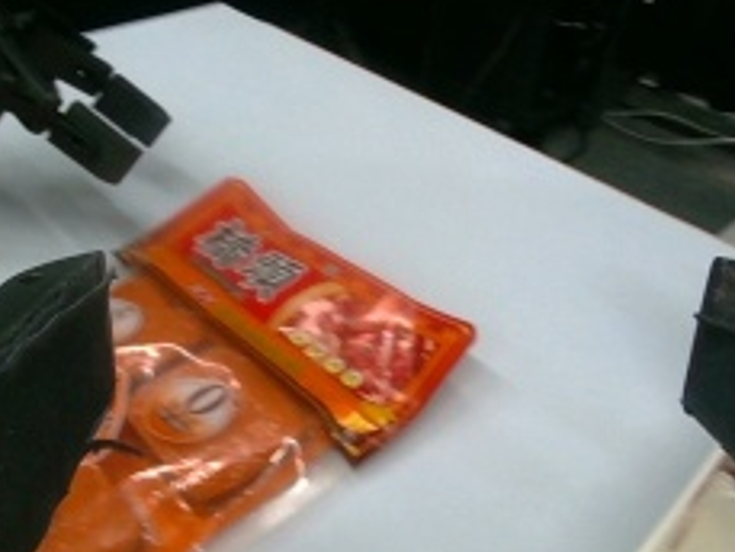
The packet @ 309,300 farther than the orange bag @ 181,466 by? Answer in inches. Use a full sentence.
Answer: Relative to the orange bag @ 181,466, the packet @ 309,300 is further back by 3.4 inches.
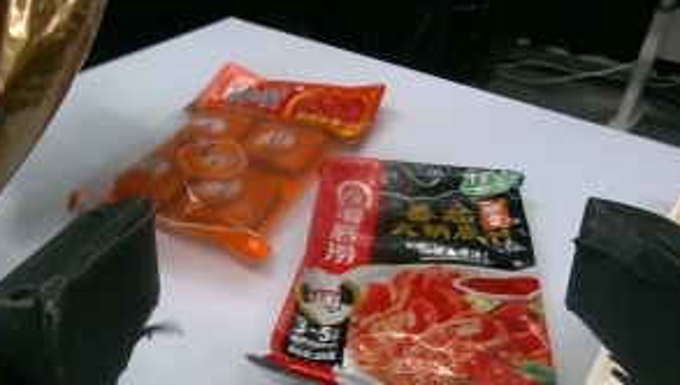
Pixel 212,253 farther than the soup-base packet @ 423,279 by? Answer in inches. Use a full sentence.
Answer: Relative to the soup-base packet @ 423,279, pixel 212,253 is further back by 2.1 inches.
